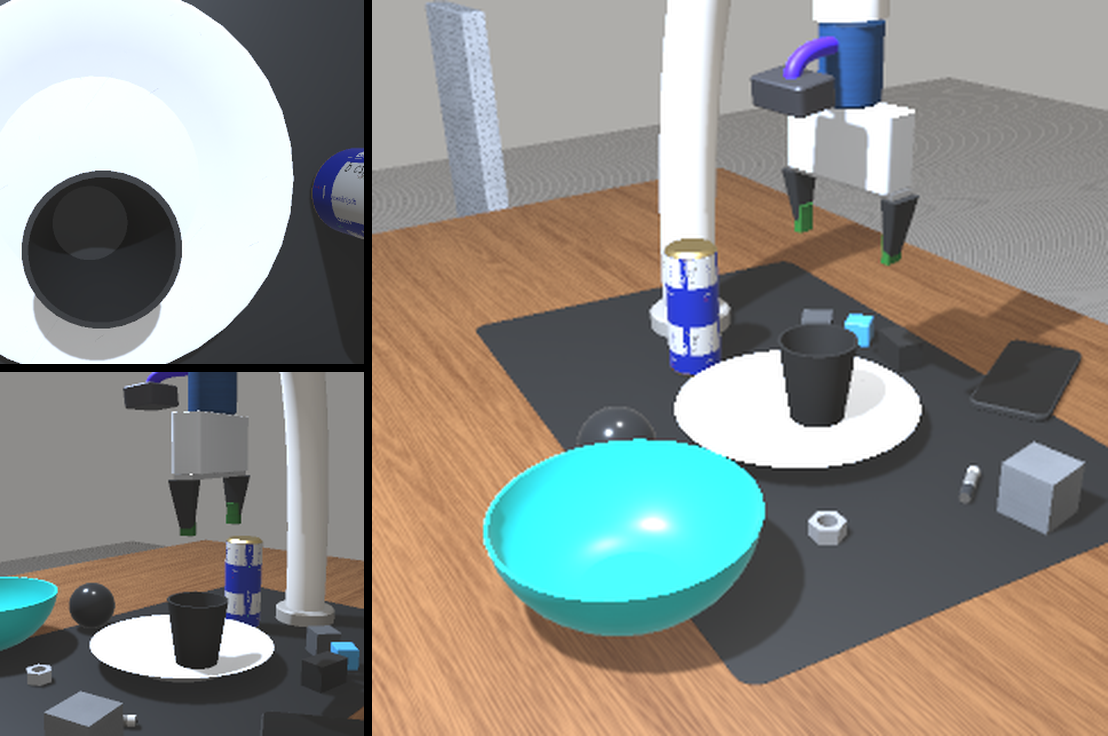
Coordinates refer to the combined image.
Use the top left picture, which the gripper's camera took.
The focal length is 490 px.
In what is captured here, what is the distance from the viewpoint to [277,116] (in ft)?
0.974

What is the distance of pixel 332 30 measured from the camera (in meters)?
0.327

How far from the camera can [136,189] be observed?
0.232 meters

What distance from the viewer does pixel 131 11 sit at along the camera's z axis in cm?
27.5

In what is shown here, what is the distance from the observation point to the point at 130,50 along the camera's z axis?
0.939 ft

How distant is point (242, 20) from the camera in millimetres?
312

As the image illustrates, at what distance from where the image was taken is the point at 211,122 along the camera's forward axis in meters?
0.303

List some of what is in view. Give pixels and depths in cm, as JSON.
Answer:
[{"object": "plate", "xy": [84, 112], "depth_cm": 28.8}, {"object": "cup", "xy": [102, 250], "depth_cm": 29.4}]

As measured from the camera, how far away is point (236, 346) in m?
0.330
